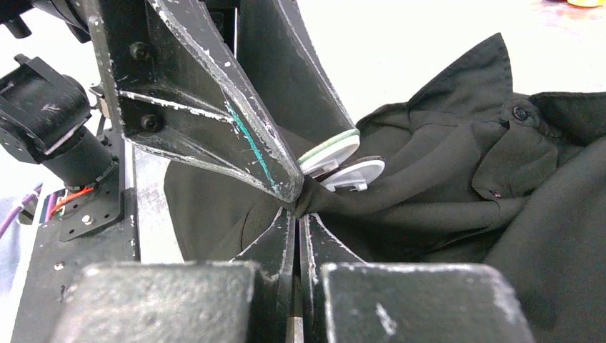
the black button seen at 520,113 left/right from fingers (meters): right: 0.178
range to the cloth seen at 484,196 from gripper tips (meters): 0.163
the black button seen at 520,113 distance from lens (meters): 0.246
